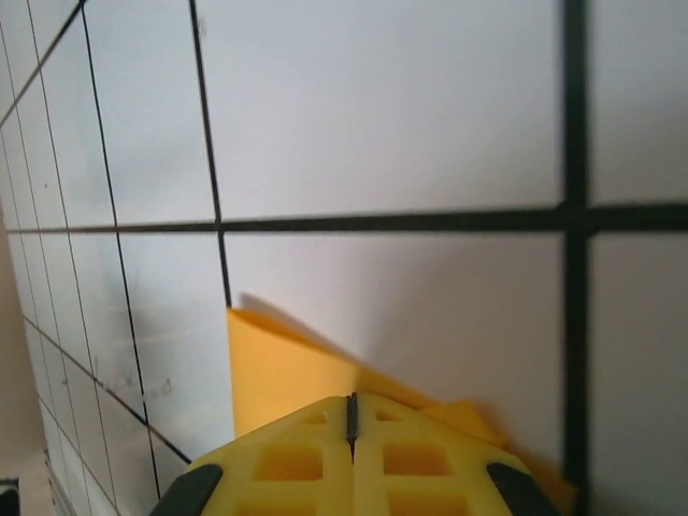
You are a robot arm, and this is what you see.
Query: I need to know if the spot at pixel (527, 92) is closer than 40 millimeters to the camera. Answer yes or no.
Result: no
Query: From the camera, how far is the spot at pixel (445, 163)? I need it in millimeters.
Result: Around 71 millimeters.
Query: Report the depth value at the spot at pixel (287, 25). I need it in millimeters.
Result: 93 millimeters.
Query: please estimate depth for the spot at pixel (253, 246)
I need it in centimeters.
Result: Close to 11.8 centimeters.
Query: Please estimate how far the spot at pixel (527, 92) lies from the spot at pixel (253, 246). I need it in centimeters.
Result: Somewhere around 8.0 centimeters.
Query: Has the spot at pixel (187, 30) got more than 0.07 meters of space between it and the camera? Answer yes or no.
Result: yes
